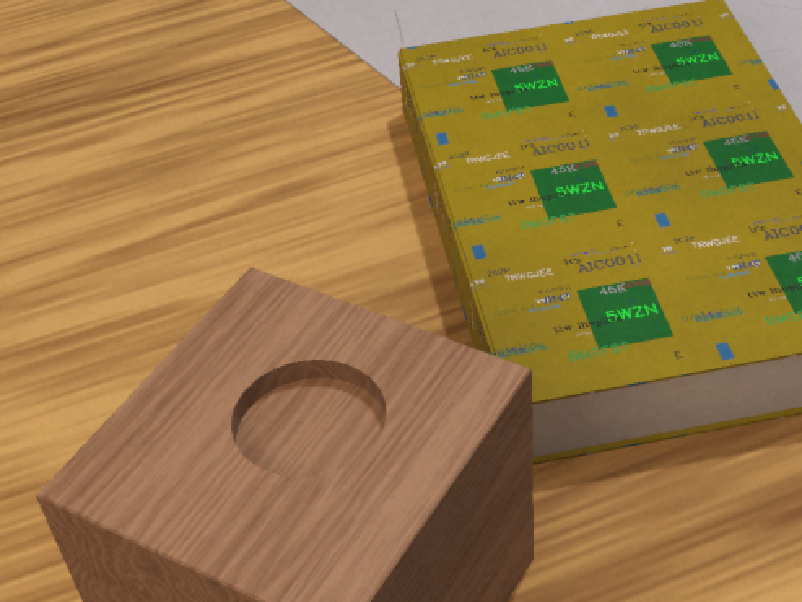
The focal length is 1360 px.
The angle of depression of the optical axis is 44 deg.
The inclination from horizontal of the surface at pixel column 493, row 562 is 90 deg.
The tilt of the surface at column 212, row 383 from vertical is 90 deg.
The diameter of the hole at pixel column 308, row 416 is 0.03 metres.
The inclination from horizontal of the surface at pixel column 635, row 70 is 0 deg.
